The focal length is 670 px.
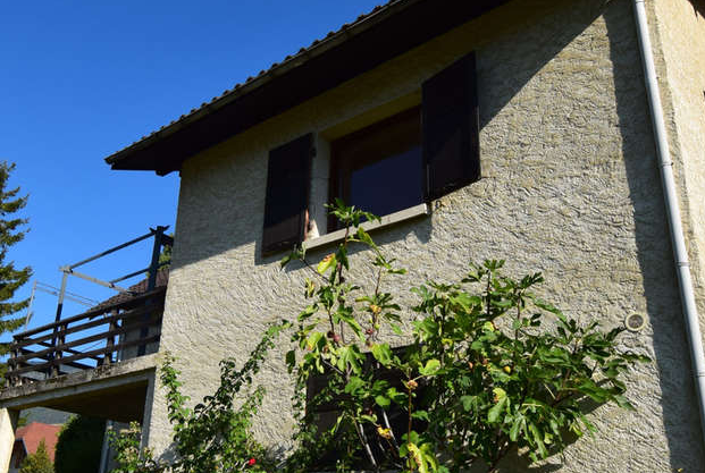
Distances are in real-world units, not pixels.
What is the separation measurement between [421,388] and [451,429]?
35 centimetres

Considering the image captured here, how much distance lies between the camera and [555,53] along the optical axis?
5.89 metres

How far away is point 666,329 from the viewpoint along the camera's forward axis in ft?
15.2

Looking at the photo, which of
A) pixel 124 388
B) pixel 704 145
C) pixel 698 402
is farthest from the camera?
pixel 124 388

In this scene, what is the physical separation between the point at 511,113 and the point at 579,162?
81 cm

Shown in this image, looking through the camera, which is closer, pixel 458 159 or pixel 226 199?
pixel 458 159

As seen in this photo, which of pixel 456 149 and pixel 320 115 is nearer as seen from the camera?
pixel 456 149

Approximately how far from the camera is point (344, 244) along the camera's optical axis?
4765 mm

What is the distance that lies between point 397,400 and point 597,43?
327 cm

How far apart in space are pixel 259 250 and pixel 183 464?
2439mm

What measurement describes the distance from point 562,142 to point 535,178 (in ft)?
1.13

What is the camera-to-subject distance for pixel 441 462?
508 centimetres

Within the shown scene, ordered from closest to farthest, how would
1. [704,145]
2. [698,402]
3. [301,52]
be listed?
[698,402]
[704,145]
[301,52]

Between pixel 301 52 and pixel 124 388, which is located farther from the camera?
pixel 124 388

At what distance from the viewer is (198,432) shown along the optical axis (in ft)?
19.8

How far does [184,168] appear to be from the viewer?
8.94 metres

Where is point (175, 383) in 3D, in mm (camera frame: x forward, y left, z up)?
(6773, 1855, -1540)

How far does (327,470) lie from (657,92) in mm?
3897

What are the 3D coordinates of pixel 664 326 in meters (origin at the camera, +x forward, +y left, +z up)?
(4.65, -2.00, -0.59)

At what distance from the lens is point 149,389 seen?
7.81 m

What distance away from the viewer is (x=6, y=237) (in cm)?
1848

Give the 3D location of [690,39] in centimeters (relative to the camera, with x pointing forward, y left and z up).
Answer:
(624, -287, 170)

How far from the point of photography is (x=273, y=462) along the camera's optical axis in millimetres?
5979
